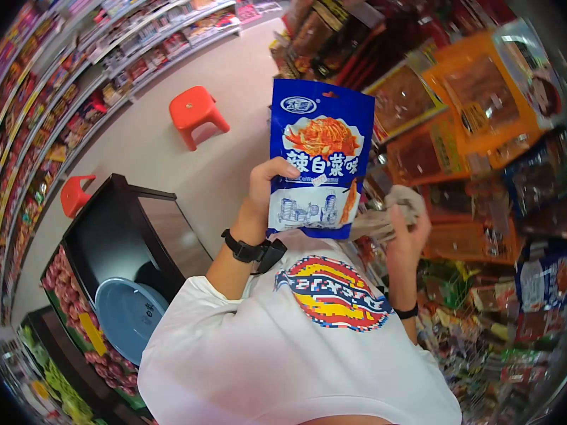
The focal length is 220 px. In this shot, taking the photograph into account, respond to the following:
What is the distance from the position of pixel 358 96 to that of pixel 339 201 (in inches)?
6.66

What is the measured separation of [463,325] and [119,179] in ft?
5.924

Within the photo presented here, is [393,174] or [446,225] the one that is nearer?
[446,225]

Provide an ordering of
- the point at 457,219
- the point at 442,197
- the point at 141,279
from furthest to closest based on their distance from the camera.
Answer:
the point at 141,279, the point at 442,197, the point at 457,219

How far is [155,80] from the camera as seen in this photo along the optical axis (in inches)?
57.68

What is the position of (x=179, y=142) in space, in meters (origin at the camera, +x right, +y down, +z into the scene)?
(-0.864, -0.574, 1.594)

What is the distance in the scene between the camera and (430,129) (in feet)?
1.447

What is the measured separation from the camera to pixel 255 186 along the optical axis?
301 millimetres

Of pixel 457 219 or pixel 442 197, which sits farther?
pixel 442 197

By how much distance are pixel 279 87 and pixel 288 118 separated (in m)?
0.047

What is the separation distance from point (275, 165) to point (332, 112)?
0.368 feet

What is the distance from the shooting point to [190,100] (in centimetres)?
123.0

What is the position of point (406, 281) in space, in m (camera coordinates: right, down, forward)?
(0.210, 0.120, 0.317)

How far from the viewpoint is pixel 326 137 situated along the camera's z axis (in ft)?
0.936

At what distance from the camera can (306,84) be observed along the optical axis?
262mm

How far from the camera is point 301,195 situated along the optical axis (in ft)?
1.021

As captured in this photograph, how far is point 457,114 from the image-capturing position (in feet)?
0.786

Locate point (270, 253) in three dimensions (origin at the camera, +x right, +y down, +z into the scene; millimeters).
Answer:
(-24, 72, 379)

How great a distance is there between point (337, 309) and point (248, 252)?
174 millimetres

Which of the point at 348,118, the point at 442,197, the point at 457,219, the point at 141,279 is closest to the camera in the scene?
the point at 348,118

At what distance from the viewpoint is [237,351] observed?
0.188 m

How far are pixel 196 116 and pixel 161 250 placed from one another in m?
0.886
